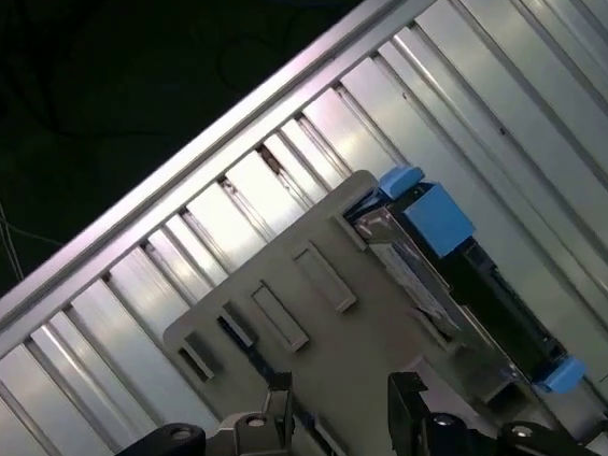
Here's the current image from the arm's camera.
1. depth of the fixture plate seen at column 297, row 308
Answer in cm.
In this image, the depth of the fixture plate seen at column 297, row 308 is roughly 32.8 centimetres.
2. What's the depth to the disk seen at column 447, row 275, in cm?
The distance from the camera to the disk seen at column 447, row 275 is 18.3 centimetres.
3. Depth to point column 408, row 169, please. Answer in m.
The distance from the camera to point column 408, row 169 is 0.176 metres.
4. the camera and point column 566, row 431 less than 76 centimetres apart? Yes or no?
yes
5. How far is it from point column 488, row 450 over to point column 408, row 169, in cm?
The distance separating point column 488, row 450 and point column 408, row 169 is roughly 10.6 centimetres.
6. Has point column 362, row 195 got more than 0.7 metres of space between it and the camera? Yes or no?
no
